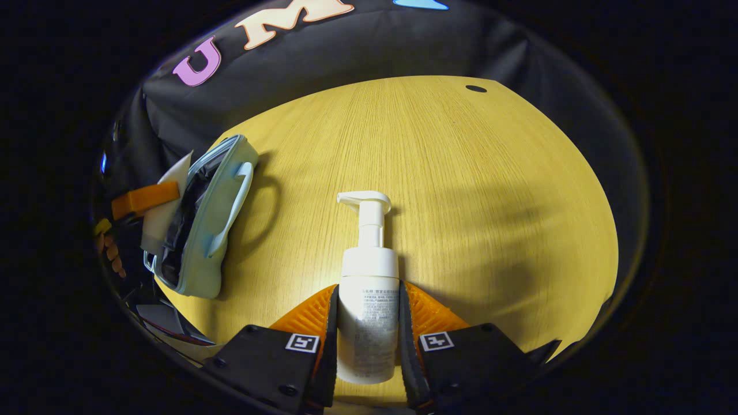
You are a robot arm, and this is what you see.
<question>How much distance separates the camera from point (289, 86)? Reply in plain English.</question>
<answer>That's 440 mm.</answer>
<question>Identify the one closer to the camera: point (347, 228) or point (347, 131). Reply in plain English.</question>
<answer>Point (347, 228) is the nearer one.</answer>
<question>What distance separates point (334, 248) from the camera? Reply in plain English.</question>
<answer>Its depth is about 183 mm.</answer>
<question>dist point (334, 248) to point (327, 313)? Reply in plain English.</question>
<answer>Estimated: 92 mm.</answer>
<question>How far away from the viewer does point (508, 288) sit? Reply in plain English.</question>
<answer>I'd estimate 120 mm.</answer>
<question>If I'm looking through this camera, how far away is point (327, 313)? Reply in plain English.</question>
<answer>The camera is 96 mm from point (327, 313).</answer>
